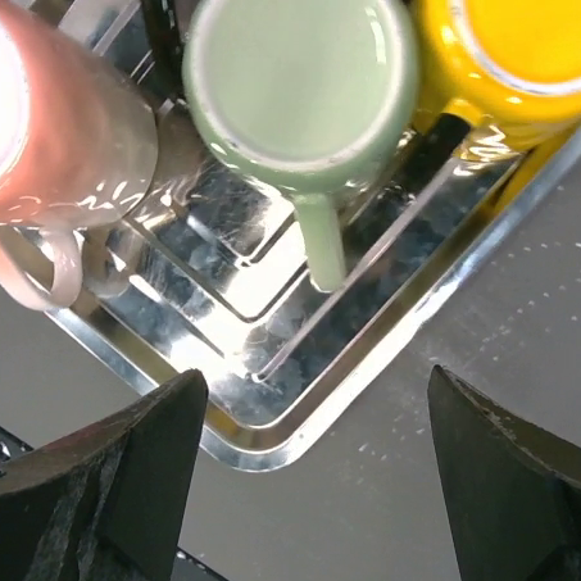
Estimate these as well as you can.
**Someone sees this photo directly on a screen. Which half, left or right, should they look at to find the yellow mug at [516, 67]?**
right

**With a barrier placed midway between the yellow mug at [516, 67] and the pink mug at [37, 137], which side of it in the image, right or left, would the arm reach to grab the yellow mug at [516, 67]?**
right

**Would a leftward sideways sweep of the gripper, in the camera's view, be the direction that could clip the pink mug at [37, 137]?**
yes

